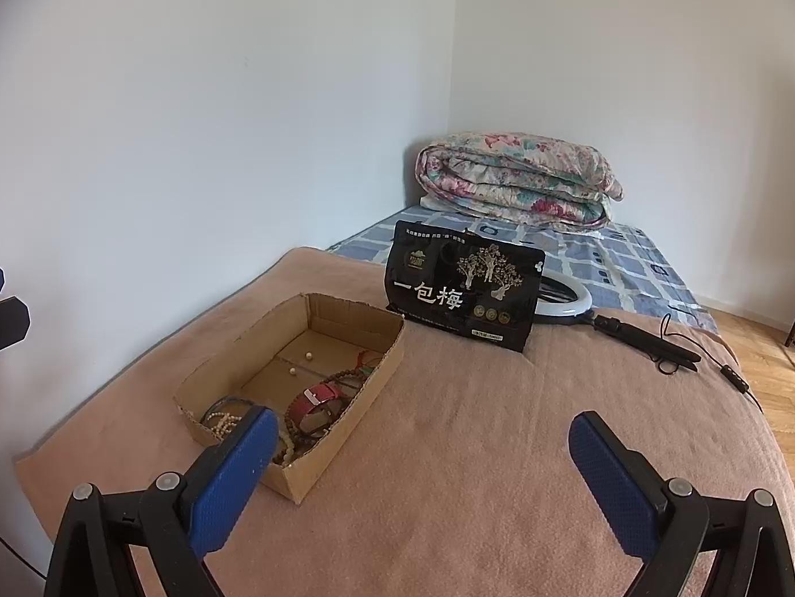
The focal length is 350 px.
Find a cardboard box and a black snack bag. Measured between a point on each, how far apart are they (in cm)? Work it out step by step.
Cardboard box: pixel (336, 330), depth ≈ 49.5 cm
Black snack bag: pixel (466, 283), depth ≈ 51.7 cm
Gap across the image ≈ 20.0 cm
Depth gap = 51.7 - 49.5 = 2.2 cm
Distance = √(gap across the image² + depth gap²) = √(20.0² + 2.2²) = 20.1 cm
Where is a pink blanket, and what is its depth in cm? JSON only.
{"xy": [453, 526], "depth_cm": 26.3}
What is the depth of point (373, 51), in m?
0.811
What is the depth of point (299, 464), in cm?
25.4
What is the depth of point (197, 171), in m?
0.461
